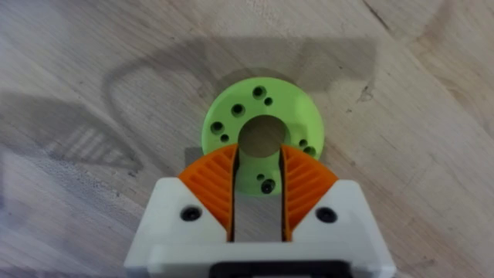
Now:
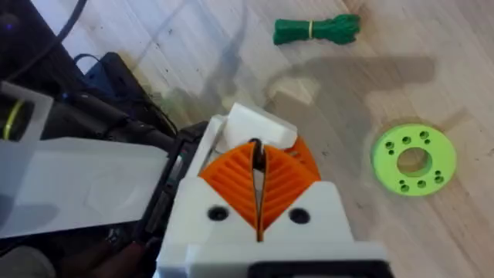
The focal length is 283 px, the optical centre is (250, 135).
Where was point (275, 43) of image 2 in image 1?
out of view
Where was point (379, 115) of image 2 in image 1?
[191, 83]
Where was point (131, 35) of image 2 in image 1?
out of view
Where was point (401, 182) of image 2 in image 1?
[260, 178]
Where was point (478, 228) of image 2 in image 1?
[380, 205]
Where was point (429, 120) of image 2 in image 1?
[267, 67]
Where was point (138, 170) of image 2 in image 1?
out of view
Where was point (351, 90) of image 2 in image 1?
[130, 54]
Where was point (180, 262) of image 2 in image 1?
on the gripper
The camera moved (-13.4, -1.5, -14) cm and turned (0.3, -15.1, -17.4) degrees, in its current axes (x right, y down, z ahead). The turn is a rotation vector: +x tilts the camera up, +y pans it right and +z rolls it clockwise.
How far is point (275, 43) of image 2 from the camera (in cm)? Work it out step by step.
Same point in image 1: out of view, so can't triangulate
Estimated depth ≈ 34.9 cm
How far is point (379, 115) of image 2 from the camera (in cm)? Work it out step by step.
Same point in image 1: (191, 83)
Lens distortion: small
Without the rotation = (191, 83) rotated by (-0.3, 15.1, 17.4) degrees = (283, 81)
Disparity in x = 283 - 379 = -96 px
Pixels from centre = 283 - 250 = 33 px
Depth = (focal length * move right - pixels from centre * move ahead) / disparity = (283 * (-13.4) - 33 * (-14)) / (-96) = (-3792.2 - (-462)) / (-96) = -3330.2 / (-96) = 34.7 cm
